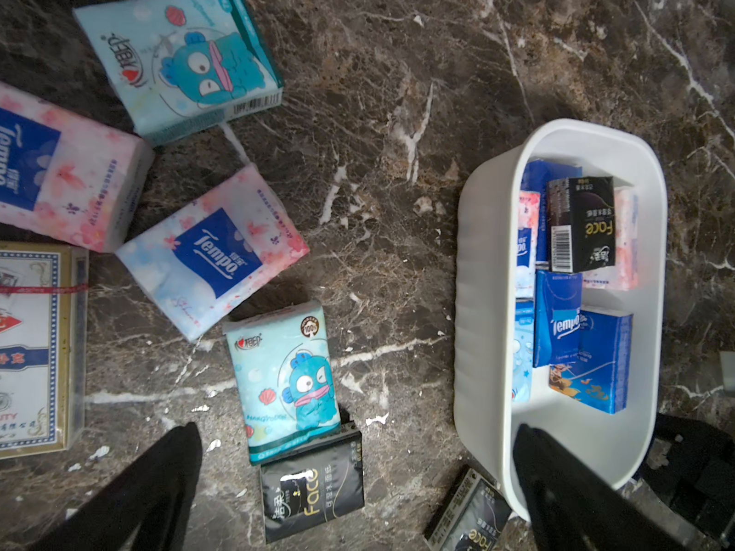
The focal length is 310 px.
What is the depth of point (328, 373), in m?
0.18
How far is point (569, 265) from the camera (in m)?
0.21
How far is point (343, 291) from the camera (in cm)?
21.0
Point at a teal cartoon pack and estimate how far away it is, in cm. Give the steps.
Position in the image: (183, 54)
Edge pixels: (109, 79), (256, 30)
Size in the image = √((256 − 109)² + (79 − 30)²) = 155 px
Actual size ≈ 6.9 cm
Depth = focal length × actual size ÷ size in the image = 310 × 6.9 ÷ 155 = 13.8 cm
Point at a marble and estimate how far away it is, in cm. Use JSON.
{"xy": [422, 87], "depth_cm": 22.5}
